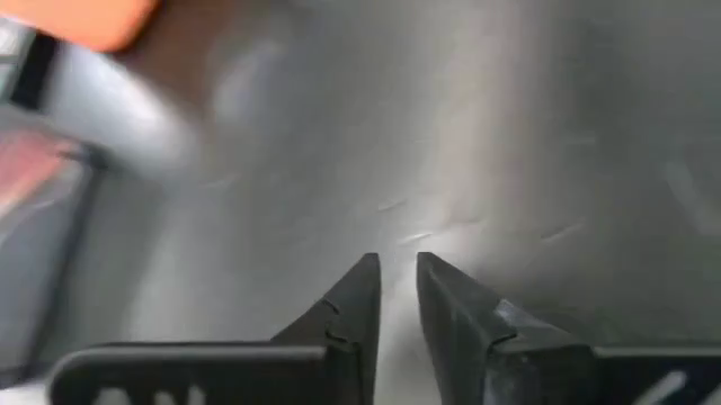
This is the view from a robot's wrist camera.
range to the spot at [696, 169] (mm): 115
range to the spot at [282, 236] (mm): 174
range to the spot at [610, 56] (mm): 132
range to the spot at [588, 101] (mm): 132
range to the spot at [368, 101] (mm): 171
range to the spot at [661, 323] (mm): 110
